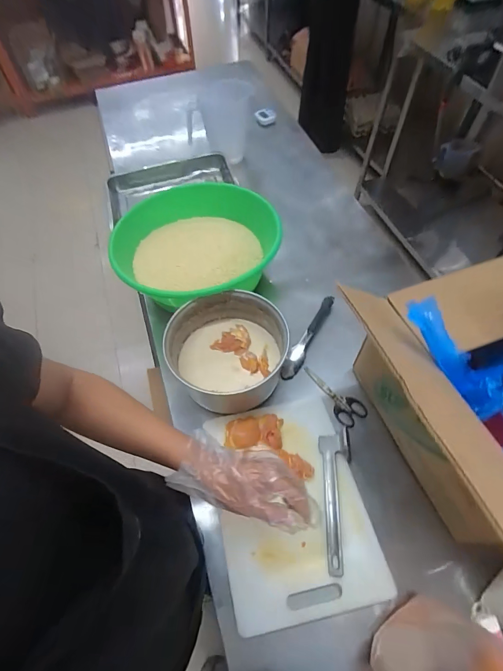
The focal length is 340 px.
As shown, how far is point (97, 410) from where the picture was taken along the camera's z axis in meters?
0.407

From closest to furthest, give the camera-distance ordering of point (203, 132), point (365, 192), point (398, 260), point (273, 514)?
point (273, 514) < point (398, 260) < point (203, 132) < point (365, 192)

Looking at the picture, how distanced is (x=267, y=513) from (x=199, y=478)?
0.295 ft

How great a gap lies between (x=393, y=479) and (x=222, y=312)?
47.6 cm

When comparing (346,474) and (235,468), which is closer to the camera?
(235,468)

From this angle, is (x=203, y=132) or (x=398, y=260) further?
(x=203, y=132)

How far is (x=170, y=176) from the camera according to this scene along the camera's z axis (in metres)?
1.100

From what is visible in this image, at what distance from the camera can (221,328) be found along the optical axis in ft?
2.462

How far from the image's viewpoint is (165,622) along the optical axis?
1.063 feet

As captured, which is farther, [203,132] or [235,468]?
[203,132]

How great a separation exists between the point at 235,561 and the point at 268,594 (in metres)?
0.068

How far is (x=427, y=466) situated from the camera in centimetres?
53.9

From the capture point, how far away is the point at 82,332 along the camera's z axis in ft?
7.787

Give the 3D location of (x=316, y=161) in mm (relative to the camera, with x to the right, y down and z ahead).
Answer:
(205, -546, 1146)

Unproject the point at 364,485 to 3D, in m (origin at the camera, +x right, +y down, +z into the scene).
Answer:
(0.226, 0.303, 0.658)

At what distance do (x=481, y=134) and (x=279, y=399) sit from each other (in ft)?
7.957

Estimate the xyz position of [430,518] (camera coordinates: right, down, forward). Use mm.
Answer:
(320, 331, 586)

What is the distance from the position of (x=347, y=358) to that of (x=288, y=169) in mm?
719

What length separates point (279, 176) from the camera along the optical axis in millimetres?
1151

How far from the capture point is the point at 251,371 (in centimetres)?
68.5

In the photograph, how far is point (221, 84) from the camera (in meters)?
1.121

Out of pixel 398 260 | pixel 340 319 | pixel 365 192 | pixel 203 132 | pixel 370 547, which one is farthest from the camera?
pixel 365 192

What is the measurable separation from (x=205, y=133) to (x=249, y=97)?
35.4 centimetres
